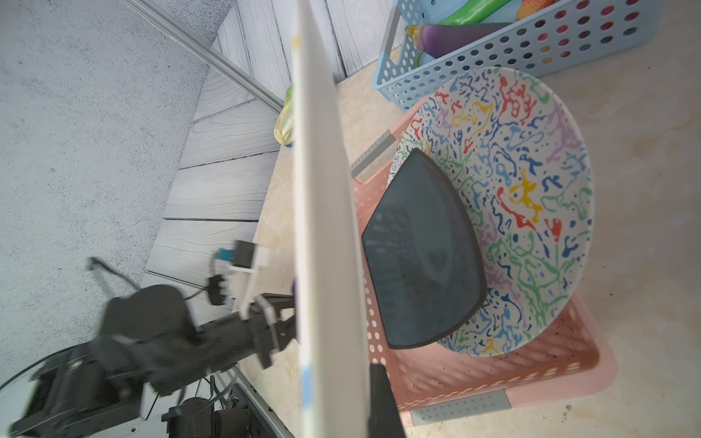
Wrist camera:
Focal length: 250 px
1. What distance is there between the point @ x=421, y=258 and the speckled bowl @ x=523, y=170?
0.122 metres
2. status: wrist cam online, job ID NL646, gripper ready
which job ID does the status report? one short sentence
The job ID is NL646.
3. From this vantage point, how far off is the point @ x=421, y=258?
0.267 metres
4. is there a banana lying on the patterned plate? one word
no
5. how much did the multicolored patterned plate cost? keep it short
can't tell from the photo
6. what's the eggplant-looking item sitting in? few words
the light blue basket
7. How much is the distance from pixel x=453, y=209 to pixel x=256, y=178?
0.664 metres
8. From the camera's viewpoint, is the speckled bowl @ x=523, y=170 closer in than pixel x=585, y=27? Answer yes or no.
yes
